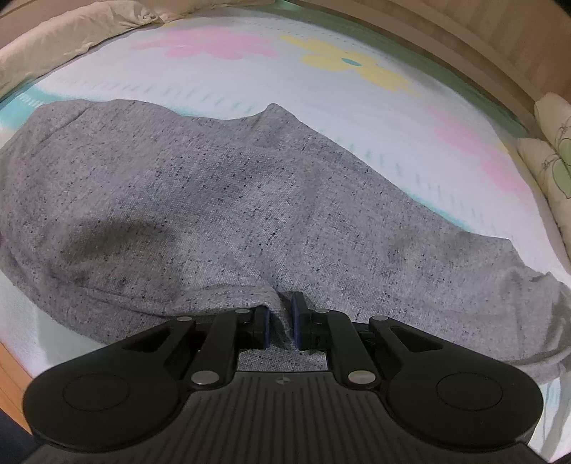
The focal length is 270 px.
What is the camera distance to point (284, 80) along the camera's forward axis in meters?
0.34

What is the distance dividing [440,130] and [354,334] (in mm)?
469

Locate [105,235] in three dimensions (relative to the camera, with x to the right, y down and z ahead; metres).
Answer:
(-0.121, -0.002, 0.148)

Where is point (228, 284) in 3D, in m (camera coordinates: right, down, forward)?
(-0.033, 0.027, 0.150)

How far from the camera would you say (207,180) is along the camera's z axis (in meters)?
0.18

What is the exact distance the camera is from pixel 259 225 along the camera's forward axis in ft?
0.56

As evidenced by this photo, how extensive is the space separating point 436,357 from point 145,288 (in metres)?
0.15

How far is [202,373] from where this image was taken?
6.1 cm

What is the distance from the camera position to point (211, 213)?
0.17m

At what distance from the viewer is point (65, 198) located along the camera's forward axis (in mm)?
152

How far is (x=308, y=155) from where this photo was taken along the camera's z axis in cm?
21.5

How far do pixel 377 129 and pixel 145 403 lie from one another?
14.46 inches

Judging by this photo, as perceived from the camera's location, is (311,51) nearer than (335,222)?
No

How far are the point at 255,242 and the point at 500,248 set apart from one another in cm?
25.6

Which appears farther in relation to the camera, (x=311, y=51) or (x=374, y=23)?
(x=374, y=23)

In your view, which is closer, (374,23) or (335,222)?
(335,222)

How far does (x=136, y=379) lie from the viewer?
0.05 m

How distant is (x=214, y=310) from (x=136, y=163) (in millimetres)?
131

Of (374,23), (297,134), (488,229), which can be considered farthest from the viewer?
(374,23)

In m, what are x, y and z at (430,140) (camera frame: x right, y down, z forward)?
(0.232, -0.158, 0.354)

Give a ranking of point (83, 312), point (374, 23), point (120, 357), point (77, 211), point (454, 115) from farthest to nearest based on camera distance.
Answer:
point (374, 23) > point (454, 115) > point (77, 211) > point (83, 312) > point (120, 357)

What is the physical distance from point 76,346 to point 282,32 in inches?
29.04

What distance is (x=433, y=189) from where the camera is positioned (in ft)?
0.91
